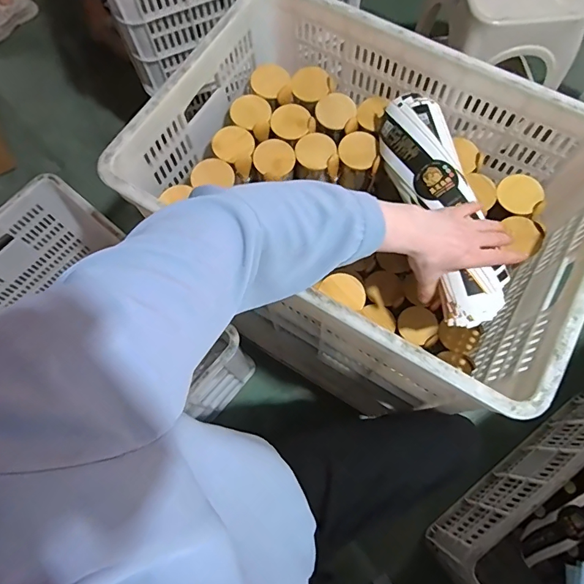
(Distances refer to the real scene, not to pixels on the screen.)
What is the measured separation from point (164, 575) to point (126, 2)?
39.28 inches

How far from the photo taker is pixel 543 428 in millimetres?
1052

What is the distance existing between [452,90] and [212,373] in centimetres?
63.7

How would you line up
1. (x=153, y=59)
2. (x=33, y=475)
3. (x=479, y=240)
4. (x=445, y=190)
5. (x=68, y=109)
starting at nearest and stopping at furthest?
(x=33, y=475)
(x=479, y=240)
(x=445, y=190)
(x=153, y=59)
(x=68, y=109)

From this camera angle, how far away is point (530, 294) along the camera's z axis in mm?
621

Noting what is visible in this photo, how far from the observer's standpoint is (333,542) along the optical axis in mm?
574

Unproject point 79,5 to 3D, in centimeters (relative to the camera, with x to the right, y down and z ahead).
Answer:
(-67.3, -90.8, 136.9)

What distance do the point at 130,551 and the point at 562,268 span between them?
1.962ft

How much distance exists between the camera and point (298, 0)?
0.640 metres

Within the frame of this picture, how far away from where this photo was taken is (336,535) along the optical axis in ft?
1.891

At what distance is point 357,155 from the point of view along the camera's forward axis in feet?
2.204

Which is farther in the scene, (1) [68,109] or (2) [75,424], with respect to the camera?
(1) [68,109]

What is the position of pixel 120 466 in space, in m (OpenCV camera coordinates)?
(-0.079, 0.080, 0.194)

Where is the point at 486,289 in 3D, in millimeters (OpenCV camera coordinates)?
(254, -2, 549)

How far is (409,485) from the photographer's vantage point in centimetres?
60.4

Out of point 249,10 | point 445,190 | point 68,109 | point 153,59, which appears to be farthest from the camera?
point 68,109

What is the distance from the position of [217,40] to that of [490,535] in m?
0.967

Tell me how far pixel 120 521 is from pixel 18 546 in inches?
1.80

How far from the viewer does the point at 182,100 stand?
62.4 cm

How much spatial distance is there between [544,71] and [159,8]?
0.897m

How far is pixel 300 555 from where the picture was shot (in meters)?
0.437

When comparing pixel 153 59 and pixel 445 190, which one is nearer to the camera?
pixel 445 190
